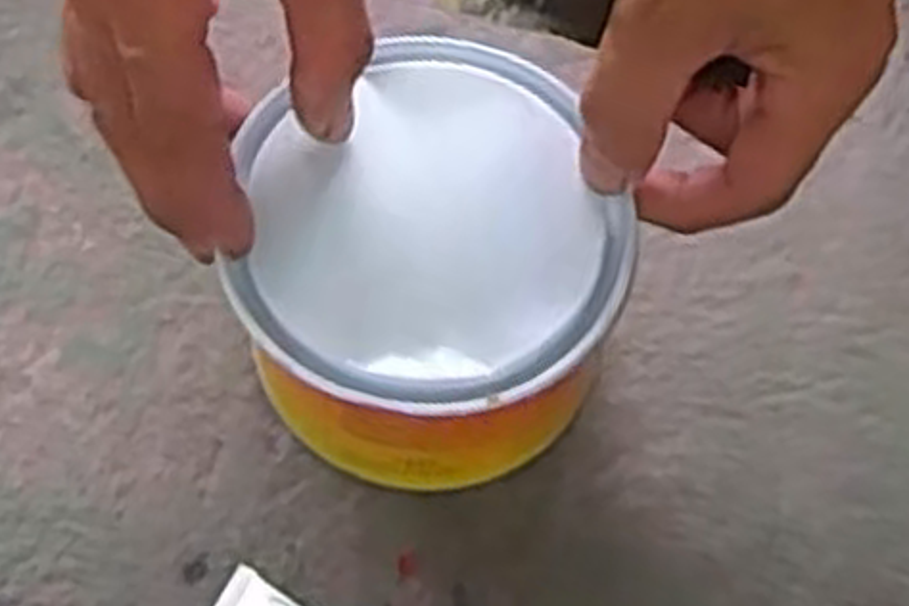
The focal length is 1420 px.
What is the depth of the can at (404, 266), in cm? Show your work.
Opposite edges: (427, 35), (429, 493)
Real size ≈ 14.6 cm
Apparent size = √((429 − 427)² + (493 − 35)²) = 458 px
Distance = focal length × real size / apparent size = 1420 × 14.6 / 458 = 45.3 cm
